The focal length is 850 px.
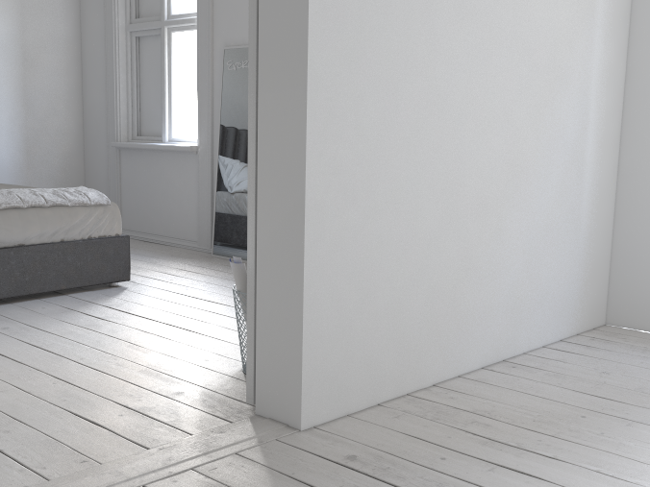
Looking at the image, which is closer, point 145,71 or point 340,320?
point 340,320

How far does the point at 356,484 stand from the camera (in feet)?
7.98

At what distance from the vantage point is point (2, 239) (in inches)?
179

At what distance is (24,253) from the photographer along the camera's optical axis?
4667mm

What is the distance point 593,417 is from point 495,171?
1068 millimetres

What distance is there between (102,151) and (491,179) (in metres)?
4.84

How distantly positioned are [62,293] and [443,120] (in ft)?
8.96

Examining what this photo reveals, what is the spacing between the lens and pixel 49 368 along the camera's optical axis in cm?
347

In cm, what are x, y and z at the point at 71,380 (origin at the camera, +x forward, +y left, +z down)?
(331, 100, 54)

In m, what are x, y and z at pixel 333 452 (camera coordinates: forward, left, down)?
(2.66, -0.03, 0.66)

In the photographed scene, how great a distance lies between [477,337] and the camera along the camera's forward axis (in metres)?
3.60

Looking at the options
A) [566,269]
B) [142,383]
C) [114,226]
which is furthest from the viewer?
[114,226]

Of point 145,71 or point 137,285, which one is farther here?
point 145,71

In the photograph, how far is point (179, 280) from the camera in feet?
17.9

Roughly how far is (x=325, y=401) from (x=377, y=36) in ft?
4.11

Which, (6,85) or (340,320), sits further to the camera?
(6,85)

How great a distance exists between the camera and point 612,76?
4.23 meters

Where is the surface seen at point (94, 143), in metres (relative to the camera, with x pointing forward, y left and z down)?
(7.61, 2.07, -0.90)

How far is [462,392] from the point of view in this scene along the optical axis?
3.31m

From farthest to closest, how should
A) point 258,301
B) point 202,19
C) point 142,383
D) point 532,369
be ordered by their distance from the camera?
1. point 202,19
2. point 532,369
3. point 142,383
4. point 258,301

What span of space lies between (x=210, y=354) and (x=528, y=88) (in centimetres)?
178

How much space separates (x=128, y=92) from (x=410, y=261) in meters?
4.78

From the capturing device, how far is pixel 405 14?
300cm
